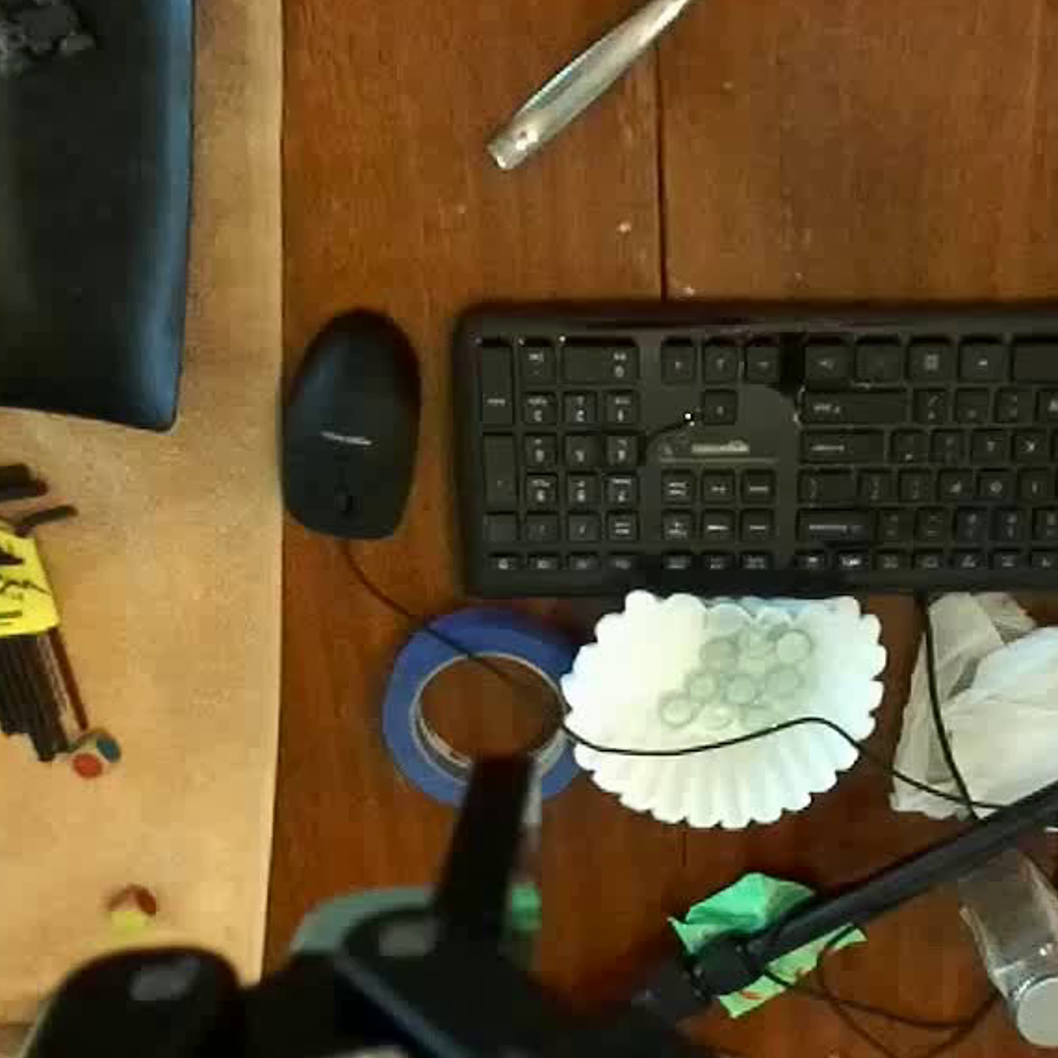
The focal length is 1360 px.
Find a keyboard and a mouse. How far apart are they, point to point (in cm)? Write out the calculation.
Keyboard: pixel (709, 448), depth ~ 63.4 cm
Mouse: pixel (355, 401), depth ~ 61.6 cm
Offset in the image plane ~ 16.2 cm
Depth offset = 63.4 - 61.6 = 1.8 cm
Straight-line distance = sqrt(offset in the image plane**2 + depth offset**2) = sqrt(16.2**2 + 1.8**2) = 16.3 cm
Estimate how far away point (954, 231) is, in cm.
60.9
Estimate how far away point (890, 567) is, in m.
0.659
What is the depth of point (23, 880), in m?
0.753
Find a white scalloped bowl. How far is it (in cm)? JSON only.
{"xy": [700, 670], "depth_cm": 66.5}
